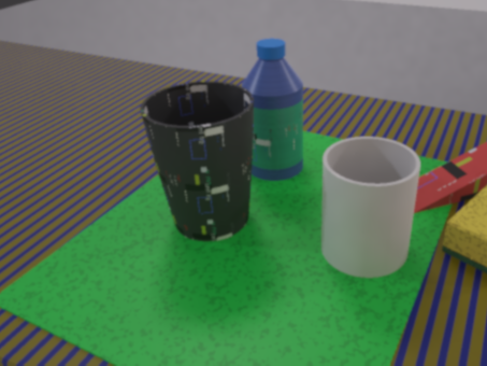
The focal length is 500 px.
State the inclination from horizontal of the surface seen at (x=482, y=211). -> About 0 degrees.
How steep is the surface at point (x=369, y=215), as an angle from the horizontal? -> About 90 degrees.
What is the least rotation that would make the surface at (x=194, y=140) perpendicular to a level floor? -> About 3 degrees.
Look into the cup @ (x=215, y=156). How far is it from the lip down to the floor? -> About 0.125 m.
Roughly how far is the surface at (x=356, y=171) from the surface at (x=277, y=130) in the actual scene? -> About 0.109 m.
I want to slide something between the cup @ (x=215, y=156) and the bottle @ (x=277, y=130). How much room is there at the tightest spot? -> About 0.037 m.
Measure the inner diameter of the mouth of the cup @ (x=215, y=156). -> About 0.093 m.
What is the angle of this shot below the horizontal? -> About 33 degrees.
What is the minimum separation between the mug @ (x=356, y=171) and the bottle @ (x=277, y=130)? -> About 0.068 m.
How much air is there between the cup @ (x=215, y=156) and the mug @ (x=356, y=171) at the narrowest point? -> About 0.069 m.
